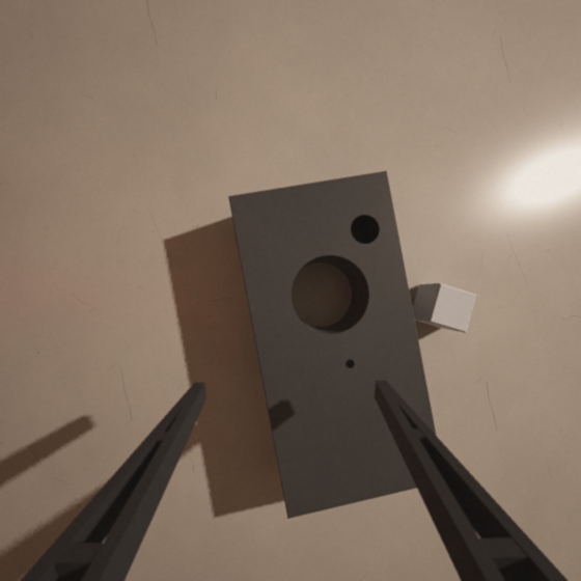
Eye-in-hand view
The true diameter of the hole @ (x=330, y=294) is 4.0 cm.
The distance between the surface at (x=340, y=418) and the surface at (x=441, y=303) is 8.3 cm.
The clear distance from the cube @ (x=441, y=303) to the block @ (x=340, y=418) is 1.2 cm.
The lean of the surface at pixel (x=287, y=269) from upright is 90 degrees.
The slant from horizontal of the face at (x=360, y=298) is 90 degrees.
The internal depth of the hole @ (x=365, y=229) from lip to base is 1.8 cm.
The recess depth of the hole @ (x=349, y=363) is 0.3 cm.
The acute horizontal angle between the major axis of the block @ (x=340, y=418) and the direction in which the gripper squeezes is 80 degrees.
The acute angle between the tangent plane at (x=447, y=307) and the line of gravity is 90 degrees.
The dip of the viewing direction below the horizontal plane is 86 degrees.
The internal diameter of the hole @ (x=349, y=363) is 0.5 cm.
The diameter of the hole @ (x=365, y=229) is 1.5 cm.
